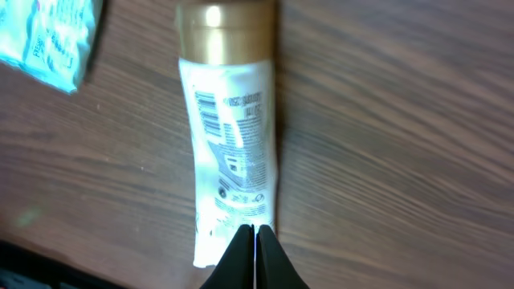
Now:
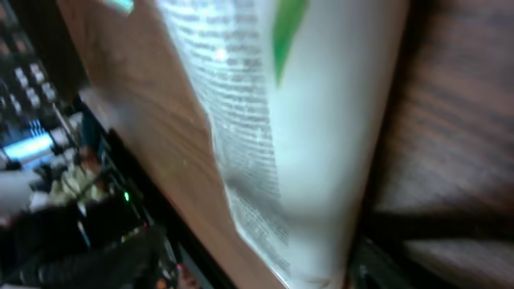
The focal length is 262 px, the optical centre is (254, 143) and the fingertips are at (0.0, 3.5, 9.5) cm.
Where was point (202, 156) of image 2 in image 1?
[119, 185]
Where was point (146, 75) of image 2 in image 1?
[40, 129]
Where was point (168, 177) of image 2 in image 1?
[38, 221]
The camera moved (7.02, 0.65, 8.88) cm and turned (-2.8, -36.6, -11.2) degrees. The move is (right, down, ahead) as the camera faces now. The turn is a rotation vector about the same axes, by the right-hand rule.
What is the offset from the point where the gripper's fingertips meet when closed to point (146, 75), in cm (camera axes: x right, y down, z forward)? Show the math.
Match in image 1: (40, 129)
Lens distortion: small
Without the rotation = (40, 129) rotated by (2.8, 36.6, 11.2) degrees = (247, 102)
Parallax in x = 247 − 146 = 101 px
Pixels from centre = 247 − 254 = -7 px
Depth = (focal length × move right − pixels from centre × move ahead) / parallax = (262 × 7.02 − (-7) × 8.88) / 101 = (1839.24 − (-62.16)) / 101 = 1901.4 / 101 = 18.8 cm
Right of the camera = (x − centre x) × depth / focal length = (146 − 254) × 18.8 / 262 = -7.7 cm
Down from the camera = (y − centre y) × depth / focal length = (75 − 143) × 18.8 / 262 = -4.9 cm
From the fingertips = (right, down, depth) − fingertips = (-7.7, -4.9, 18.8) − (0.0, 3.5, 9.5) = (-7.7, -8.4, 9.3) cm
Would closing now pinch that exact spot? no
